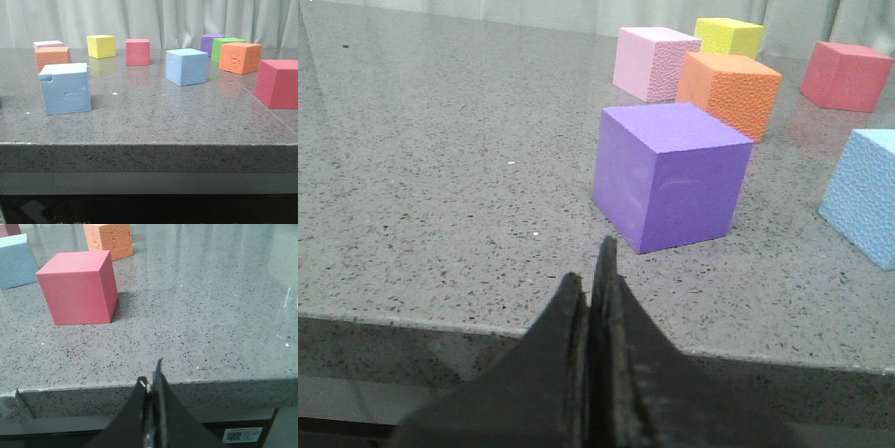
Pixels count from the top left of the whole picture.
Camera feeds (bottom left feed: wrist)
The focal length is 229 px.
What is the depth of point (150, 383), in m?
0.108
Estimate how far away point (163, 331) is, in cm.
23.0
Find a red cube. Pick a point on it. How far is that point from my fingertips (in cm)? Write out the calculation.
Where the fingertips would meet: at (153, 393), depth ≈ 11.7 cm
Red cube: at (78, 287), depth ≈ 22.5 cm
Ahead = object depth - fingertip depth = 22.5 - 11.7 = 10.8 cm
Right of the fingertips ≈ -7.0 cm
Down from the fingertips ≈ -7.4 cm
Total distance = √(ahead² + right² + down²) = √(10.8² + (-7.0)² + (-7.4)²) = 14.8 cm
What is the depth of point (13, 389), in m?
0.184
